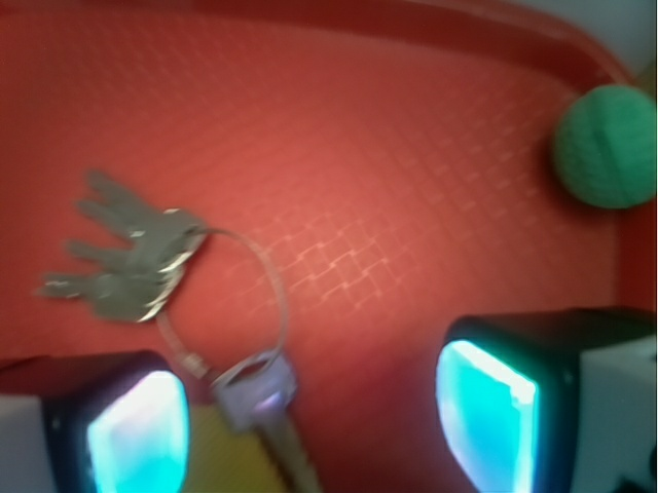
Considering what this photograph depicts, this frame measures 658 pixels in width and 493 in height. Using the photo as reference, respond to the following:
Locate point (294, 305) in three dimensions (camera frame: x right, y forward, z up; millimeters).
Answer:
(-6, 117, -19)

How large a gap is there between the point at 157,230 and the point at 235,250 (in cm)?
2.9

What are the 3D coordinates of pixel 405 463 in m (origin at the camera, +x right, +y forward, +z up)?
(0.030, 0.107, -0.069)

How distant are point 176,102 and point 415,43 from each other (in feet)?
0.330

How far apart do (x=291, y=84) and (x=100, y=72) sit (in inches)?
3.19

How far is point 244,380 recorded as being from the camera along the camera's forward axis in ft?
0.323

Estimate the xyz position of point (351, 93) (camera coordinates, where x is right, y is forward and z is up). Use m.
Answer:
(0.015, 0.132, 0.062)

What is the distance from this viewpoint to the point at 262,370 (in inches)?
4.02

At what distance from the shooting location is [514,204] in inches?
4.89

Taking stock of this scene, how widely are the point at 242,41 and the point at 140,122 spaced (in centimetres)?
5.3

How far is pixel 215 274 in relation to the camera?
11.9cm

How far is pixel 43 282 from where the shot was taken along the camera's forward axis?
0.386 feet

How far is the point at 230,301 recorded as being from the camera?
11.7 centimetres

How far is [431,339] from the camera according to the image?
0.377 feet

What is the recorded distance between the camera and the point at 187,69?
0.440ft

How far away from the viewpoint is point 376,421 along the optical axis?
0.110 metres

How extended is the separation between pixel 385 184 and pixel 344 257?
31mm

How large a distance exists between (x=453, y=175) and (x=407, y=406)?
0.085 m
